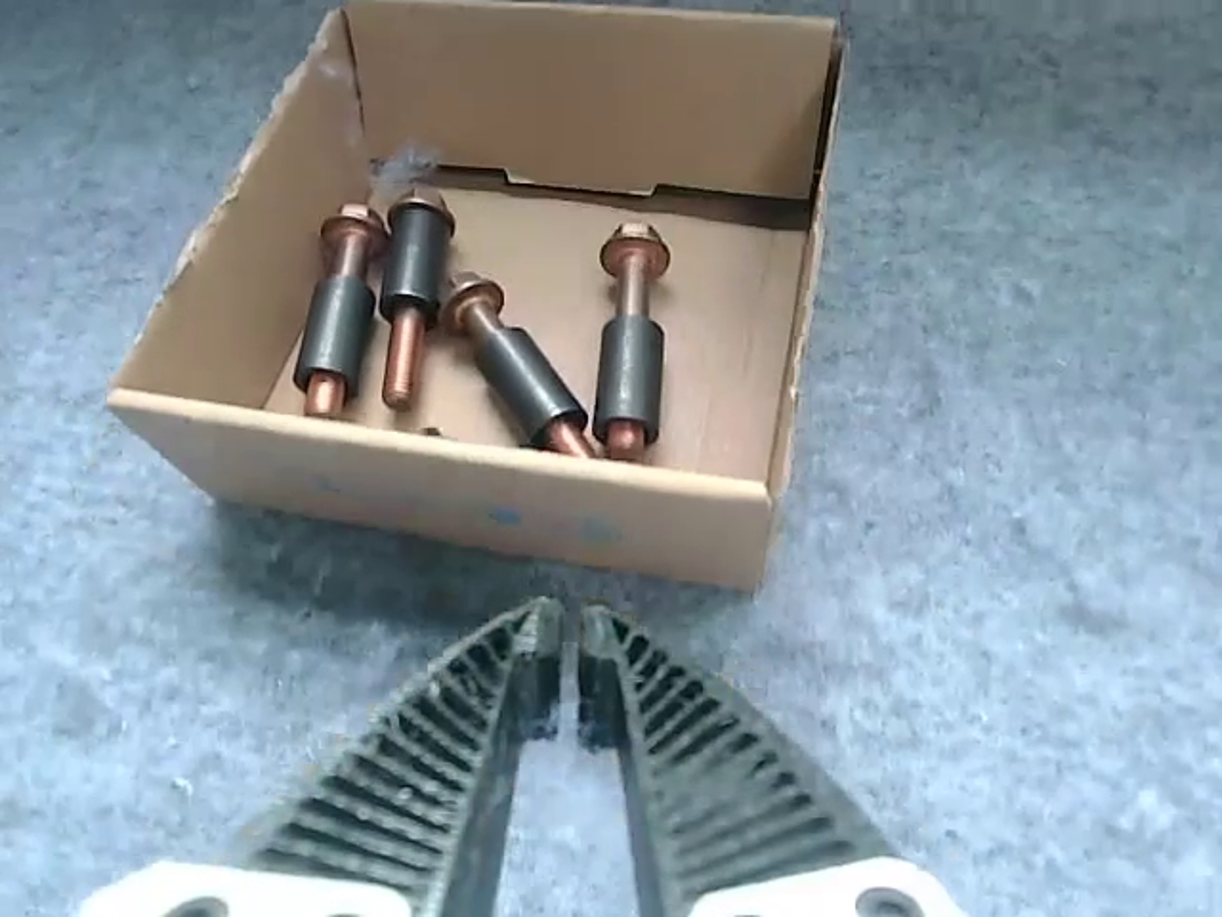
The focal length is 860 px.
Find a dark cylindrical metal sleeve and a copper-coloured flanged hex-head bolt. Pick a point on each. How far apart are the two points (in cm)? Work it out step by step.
Dark cylindrical metal sleeve: at (634, 342), depth ≈ 23.2 cm
Copper-coloured flanged hex-head bolt: at (510, 362), depth ≈ 23.6 cm
Offset across the image ≈ 3.4 cm
Depth offset = 23.6 − 23.2 = 0.4 cm
Distance = √(offset across the image² + depth offset²) = √(3.4² + 0.4²) = 3.4 cm
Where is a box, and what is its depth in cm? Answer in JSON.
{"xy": [569, 119], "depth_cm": 26.6}
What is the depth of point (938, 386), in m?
0.240
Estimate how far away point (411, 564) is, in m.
0.224
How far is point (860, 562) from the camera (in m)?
0.216
